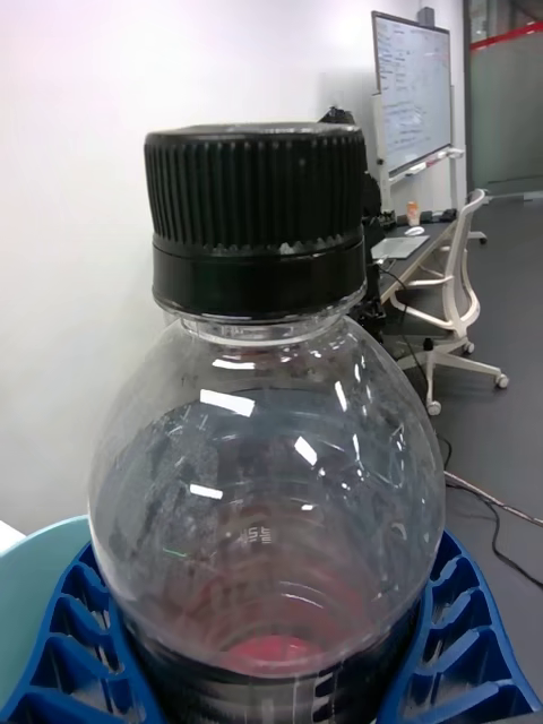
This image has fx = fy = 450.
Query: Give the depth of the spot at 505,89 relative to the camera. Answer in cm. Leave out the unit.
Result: 519.9
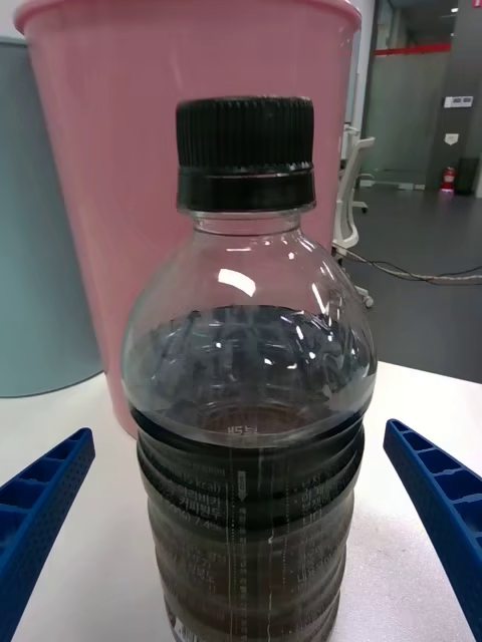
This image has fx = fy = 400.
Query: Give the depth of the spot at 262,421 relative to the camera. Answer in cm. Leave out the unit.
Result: 8.2
